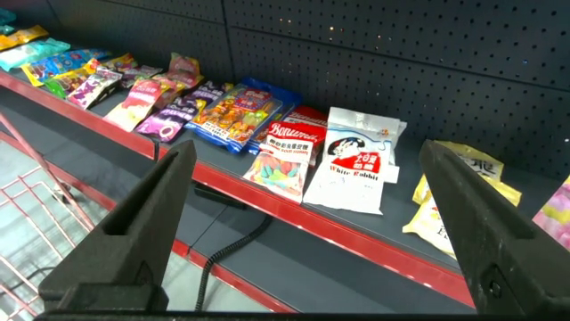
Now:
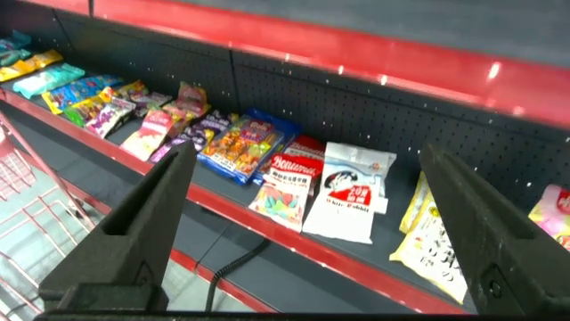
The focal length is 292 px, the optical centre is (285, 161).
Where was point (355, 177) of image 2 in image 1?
[362, 144]
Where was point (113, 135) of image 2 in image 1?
[97, 107]
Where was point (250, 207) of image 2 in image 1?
[245, 177]
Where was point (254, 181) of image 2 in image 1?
[250, 151]
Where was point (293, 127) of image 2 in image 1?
[293, 96]
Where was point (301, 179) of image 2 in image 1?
[301, 146]
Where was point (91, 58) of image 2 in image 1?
[79, 34]
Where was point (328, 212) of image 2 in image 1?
[332, 181]
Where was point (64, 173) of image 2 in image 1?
[51, 157]
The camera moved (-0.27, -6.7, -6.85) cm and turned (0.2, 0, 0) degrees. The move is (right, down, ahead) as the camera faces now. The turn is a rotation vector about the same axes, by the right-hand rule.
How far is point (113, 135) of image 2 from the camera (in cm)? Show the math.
Same point in image 1: (97, 107)
Lens distortion: small
With the camera's turn undone = (97, 107) rotated by (-0.2, 0, 0) degrees = (97, 108)
Disparity in y = 108 - 135 = -27 px
Pixels from centre = 108 - 161 = -53 px
Depth = (focal length * move down - pixels from centre * move ahead) / disparity = (292 * (-6.7) - (-53) * (-6.85)) / (-27) = (-1956.4 - 363.05) / (-27) = -2319.45 / (-27) = 85.9 cm
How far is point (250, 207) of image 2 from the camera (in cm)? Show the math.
Same point in image 1: (245, 177)
Lens distortion: small
With the camera's turn undone = (245, 177) rotated by (-0.2, 0, 0) degrees = (245, 178)
Disparity in y = 178 - 207 = -29 px
Pixels from centre = 178 - 161 = 17 px
Depth = (focal length * move down - pixels from centre * move ahead) / disparity = (292 * (-6.7) - 17 * (-6.85)) / (-29) = (-1956.4 - (-116.45)) / (-29) = -1839.95 / (-29) = 63.4 cm
